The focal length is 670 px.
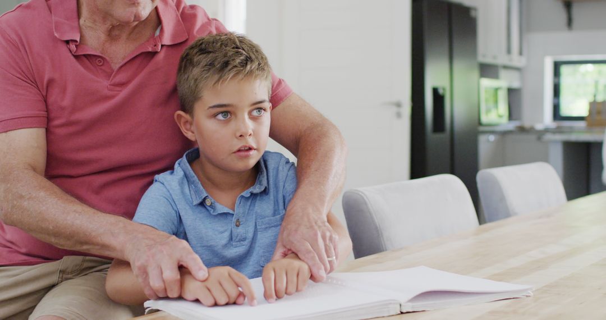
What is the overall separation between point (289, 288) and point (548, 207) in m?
1.44

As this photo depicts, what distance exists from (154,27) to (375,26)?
2844 millimetres

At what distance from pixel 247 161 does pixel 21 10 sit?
60cm

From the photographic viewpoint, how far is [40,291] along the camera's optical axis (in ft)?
4.57

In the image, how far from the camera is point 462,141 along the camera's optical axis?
17.7 ft

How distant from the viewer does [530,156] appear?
18.9 ft

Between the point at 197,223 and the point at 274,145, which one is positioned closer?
the point at 197,223

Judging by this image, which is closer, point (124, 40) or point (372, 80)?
point (124, 40)

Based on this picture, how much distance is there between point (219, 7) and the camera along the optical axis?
153 inches

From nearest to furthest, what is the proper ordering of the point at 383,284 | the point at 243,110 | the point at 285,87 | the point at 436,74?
the point at 383,284 < the point at 243,110 < the point at 285,87 < the point at 436,74

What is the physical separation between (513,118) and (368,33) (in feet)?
10.8

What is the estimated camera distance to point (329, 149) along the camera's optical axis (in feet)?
4.75

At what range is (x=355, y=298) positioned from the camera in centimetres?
94

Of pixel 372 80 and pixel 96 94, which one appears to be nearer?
pixel 96 94

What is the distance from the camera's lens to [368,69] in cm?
420

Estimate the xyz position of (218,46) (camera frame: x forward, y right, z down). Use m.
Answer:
(1.35, -0.17, -0.23)

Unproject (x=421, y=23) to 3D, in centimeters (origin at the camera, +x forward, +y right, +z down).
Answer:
(498, 89, -102)

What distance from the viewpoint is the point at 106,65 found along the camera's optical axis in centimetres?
142

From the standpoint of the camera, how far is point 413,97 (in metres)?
5.07

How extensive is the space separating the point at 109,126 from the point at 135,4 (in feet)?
0.86

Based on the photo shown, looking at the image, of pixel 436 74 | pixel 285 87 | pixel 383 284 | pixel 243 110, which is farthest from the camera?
pixel 436 74

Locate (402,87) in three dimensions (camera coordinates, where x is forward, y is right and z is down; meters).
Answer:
(4.19, 0.62, -0.46)

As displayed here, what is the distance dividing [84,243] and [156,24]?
1.82 ft
